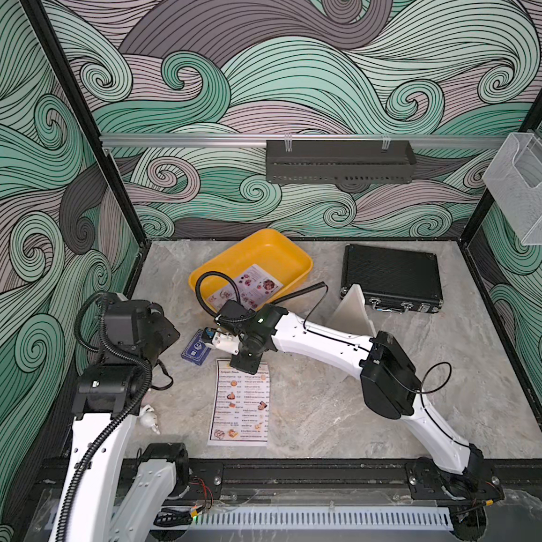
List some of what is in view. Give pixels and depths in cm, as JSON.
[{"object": "black ribbed case", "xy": [362, 264], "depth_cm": 106.8}, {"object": "black base mounting rail", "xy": [307, 479], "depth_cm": 76.1}]
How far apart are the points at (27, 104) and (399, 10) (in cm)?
84.3
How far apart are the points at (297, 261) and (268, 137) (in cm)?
39.9
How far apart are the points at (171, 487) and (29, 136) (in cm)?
78.3
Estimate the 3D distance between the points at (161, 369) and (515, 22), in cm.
105.3
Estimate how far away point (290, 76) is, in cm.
86.2
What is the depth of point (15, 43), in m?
0.706
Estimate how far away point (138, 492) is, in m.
0.560
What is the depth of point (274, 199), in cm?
116.3
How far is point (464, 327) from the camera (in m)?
1.010
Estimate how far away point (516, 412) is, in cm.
85.3
